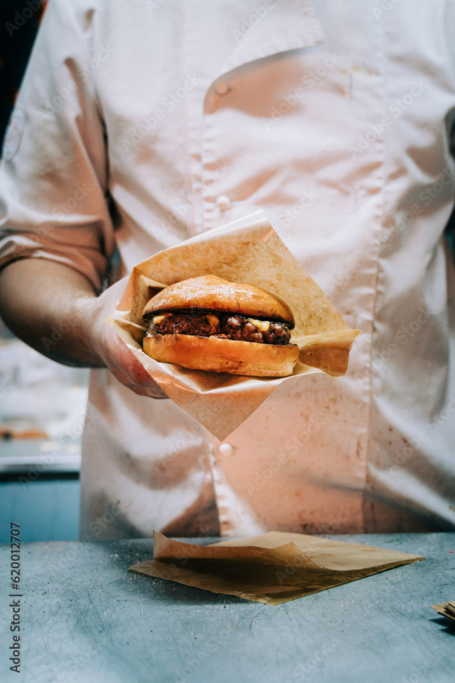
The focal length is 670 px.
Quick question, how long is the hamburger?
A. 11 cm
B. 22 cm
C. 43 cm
A
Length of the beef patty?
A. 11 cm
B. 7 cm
A
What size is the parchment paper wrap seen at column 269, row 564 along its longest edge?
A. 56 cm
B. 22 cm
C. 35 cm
B
